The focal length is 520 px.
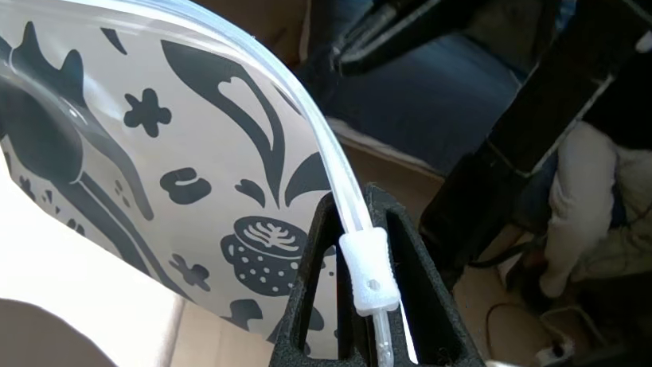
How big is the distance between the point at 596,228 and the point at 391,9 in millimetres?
1419

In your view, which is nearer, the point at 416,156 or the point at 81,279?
the point at 81,279

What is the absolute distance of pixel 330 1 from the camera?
1.656 meters

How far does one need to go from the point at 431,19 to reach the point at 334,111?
1154 millimetres

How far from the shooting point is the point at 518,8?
252 mm

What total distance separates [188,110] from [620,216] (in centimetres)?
167.7

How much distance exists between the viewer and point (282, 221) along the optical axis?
16.6 centimetres

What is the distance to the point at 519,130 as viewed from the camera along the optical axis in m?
0.544

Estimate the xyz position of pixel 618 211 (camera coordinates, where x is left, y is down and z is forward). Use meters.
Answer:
(-0.871, 0.085, 1.559)

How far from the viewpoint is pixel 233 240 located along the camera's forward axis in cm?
17.9

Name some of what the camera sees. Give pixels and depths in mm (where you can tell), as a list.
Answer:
- bag (138, 126): 169 mm
- white slider (368, 271)

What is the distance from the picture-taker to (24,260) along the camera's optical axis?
32.5 centimetres

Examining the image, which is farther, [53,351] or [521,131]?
[521,131]

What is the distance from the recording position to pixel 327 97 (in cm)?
138.1

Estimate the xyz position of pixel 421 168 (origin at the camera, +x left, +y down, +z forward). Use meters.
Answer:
(-0.282, -0.042, 1.556)

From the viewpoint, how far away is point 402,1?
263 millimetres

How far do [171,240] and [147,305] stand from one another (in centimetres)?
17.2

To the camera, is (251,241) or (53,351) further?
(53,351)
